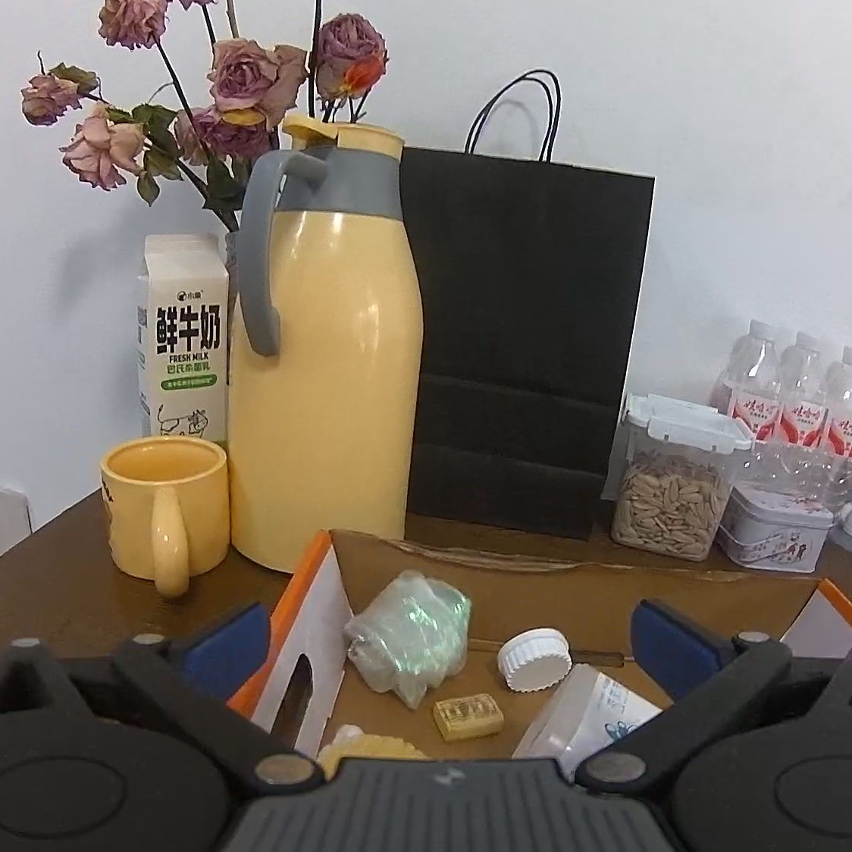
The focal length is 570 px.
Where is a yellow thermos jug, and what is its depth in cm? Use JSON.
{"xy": [327, 319], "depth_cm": 33.6}
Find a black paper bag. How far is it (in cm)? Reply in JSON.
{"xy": [529, 254], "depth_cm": 44.7}
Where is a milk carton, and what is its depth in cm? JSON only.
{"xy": [183, 285], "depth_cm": 41.8}
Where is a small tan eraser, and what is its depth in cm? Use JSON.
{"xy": [474, 715], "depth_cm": 26.9}
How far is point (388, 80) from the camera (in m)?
0.495
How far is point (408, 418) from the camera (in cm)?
40.8
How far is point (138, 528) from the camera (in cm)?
33.2
